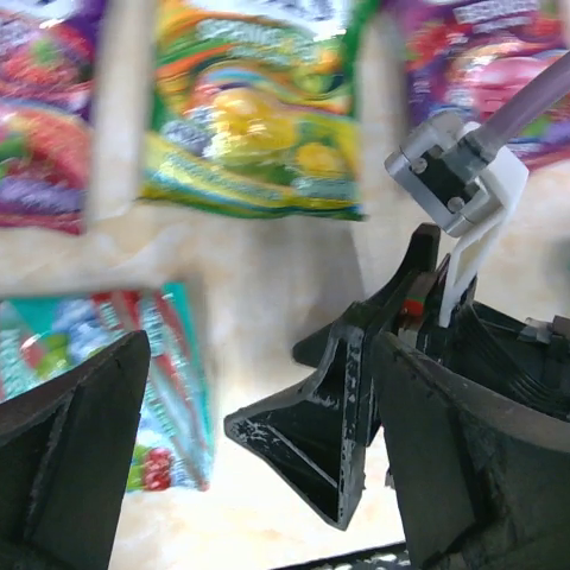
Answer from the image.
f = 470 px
Turn this photo upside down. Is the magenta packet at pixel x=472, y=50 then to the right or left of the gripper?
Answer:
Left
To keep a napkin apart from the magenta packet at pixel x=472, y=50, which side of the photo, right or left, should it be placed on?
Answer:
Left
